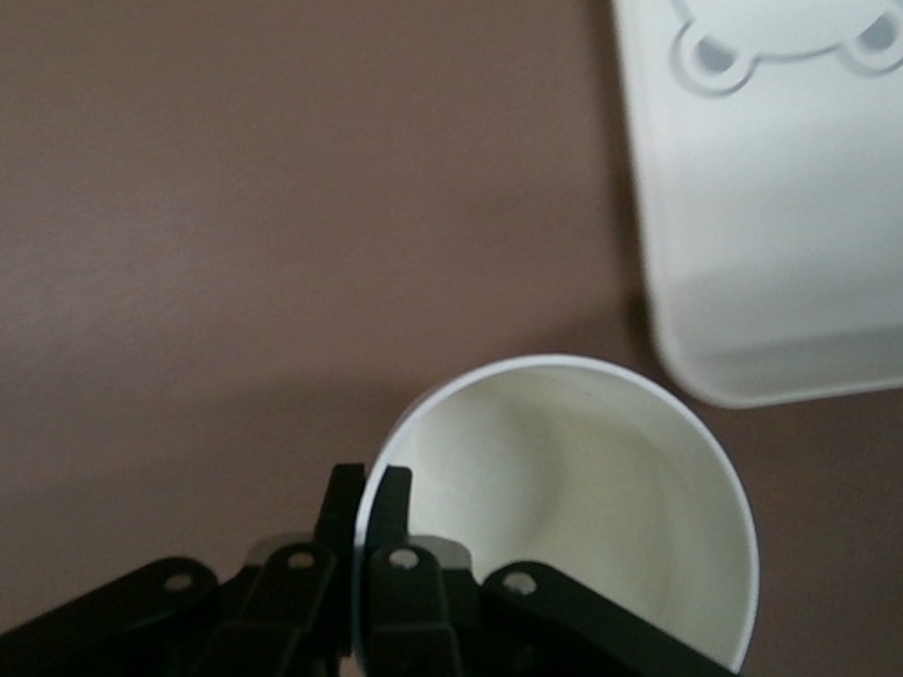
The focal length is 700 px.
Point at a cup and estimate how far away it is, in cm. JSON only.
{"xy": [565, 462], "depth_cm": 20.1}
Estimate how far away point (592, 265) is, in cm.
27.0
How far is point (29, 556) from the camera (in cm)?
27.7
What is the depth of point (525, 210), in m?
0.27
